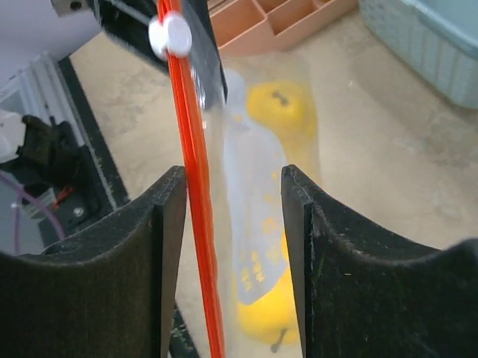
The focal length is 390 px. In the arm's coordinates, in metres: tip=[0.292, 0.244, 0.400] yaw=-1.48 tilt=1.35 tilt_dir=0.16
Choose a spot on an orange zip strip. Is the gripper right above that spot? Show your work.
Orange zip strip: at (186, 104)
Where the gripper would land: (333, 270)
Offset right in the image ~ -0.017 m
Offset up in the image ~ 0.027 m
Image right, in the arm's axes = (cos(yaw), sin(yaw)) = (cos(-1.48), sin(-1.48)) = (0.091, -0.996)
Image up, in the arm's axes = (-sin(yaw), cos(yaw)) = (0.996, 0.091)
Move = offset right * image right + offset up * image up = -0.017 * (0.091, -0.996) + 0.027 * (0.996, 0.091) = (0.025, 0.019) m
Goal = tip + move = (0.292, 0.244) + (0.025, 0.019) = (0.317, 0.263) m
Length of the move = sqrt(0.025**2 + 0.019**2) = 0.031 m
Lined up (within 0.02 m)? 0.031 >= 0.02, so no
